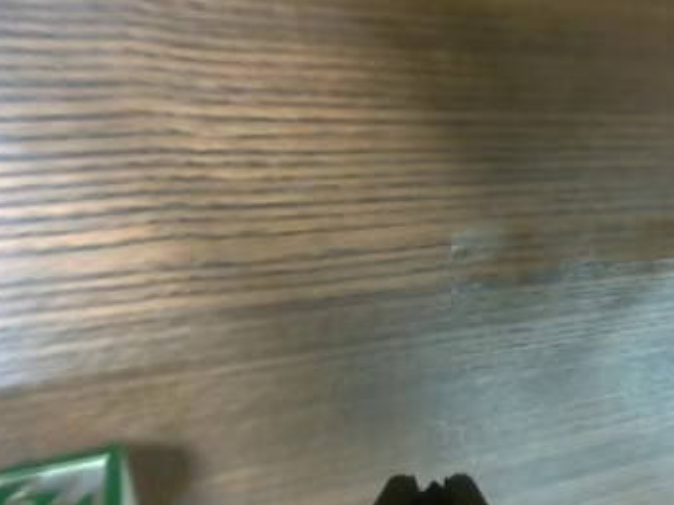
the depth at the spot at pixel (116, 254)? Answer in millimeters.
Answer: 126
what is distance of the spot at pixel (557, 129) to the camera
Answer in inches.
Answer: 5.5
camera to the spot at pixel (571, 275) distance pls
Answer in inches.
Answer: 6.2
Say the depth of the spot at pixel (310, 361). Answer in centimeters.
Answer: 14.6
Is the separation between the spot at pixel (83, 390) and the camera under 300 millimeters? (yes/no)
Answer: yes
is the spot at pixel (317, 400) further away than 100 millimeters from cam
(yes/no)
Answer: yes
